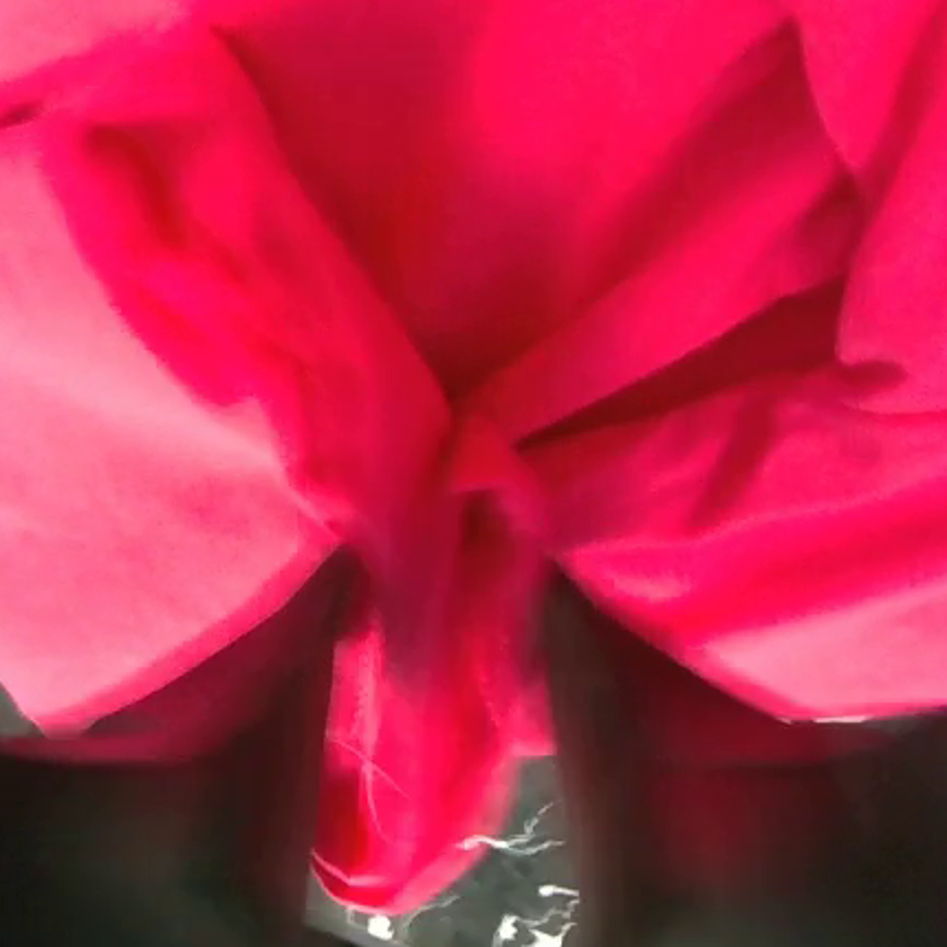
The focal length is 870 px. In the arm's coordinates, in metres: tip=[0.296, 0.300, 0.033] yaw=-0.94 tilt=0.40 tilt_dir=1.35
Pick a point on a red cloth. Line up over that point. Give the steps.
Red cloth: at (681, 256)
Going straight down, the gripper lands at: (436, 560)
Offset right in the picture ~ 0.033 m
Offset up in the picture ~ 0.056 m
Picture right, in the arm's axes = (cos(yaw), sin(yaw)) = (cos(-0.94), sin(-0.94)) = (0.590, -0.808)
Picture up, in the arm's axes = (-sin(yaw), cos(yaw)) = (0.808, 0.590)
Move = offset right * picture right + offset up * picture up = 0.033 * (0.590, -0.808) + 0.056 * (0.808, 0.590) = (0.065, 0.006) m
Target = tip + move = (0.296, 0.300) + (0.065, 0.006) = (0.361, 0.306) m
Length of the move = sqrt(0.065**2 + 0.006**2) = 0.065 m
Lined up before the move (within 0.02 m)? 0.065 >= 0.02, so no
